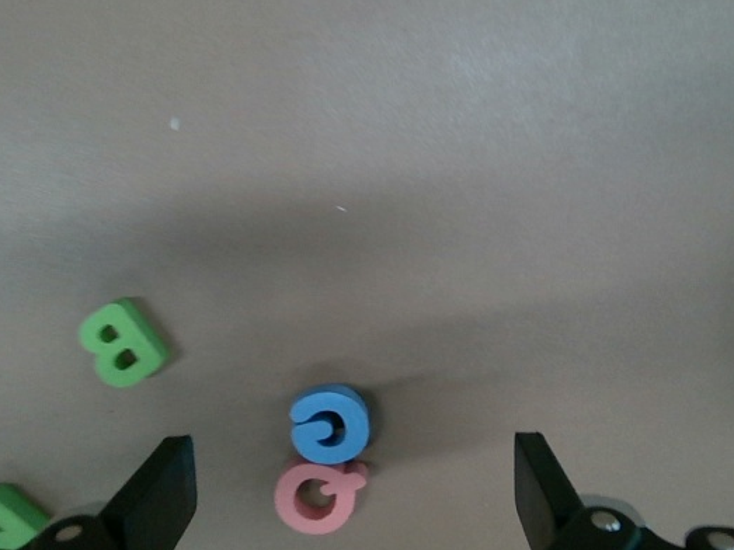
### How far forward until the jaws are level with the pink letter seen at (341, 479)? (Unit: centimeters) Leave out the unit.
5.1

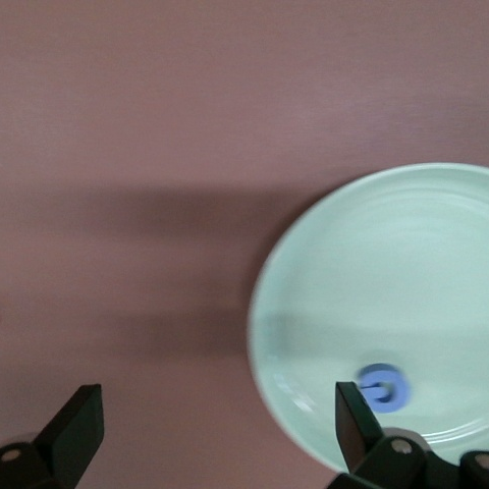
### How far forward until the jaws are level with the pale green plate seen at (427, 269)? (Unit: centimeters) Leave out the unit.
7.5

